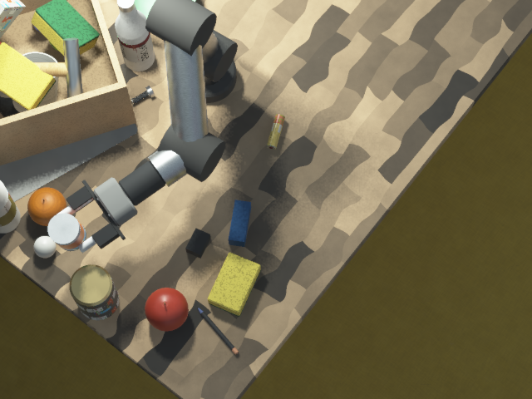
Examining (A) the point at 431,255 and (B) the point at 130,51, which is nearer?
(B) the point at 130,51

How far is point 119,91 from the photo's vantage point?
2330mm

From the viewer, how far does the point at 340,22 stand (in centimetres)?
254.3

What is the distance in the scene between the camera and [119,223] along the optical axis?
2249mm

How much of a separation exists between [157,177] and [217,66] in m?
0.245

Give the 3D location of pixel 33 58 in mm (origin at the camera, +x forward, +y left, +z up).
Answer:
(2444, 429, 260)

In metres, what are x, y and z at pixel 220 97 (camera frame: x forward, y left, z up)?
(2.478, 0.085, 0.191)

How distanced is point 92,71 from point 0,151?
247 millimetres

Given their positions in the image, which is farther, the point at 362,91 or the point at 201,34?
the point at 362,91

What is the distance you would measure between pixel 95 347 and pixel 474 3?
48.91 inches

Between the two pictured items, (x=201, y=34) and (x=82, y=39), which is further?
(x=82, y=39)

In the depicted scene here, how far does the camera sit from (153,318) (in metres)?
2.298

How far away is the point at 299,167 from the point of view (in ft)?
8.029

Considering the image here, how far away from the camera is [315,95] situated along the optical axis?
2.494 metres

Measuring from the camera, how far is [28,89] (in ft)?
7.699

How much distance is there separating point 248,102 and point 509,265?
1.005 meters

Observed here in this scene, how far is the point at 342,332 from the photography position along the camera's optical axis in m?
3.154
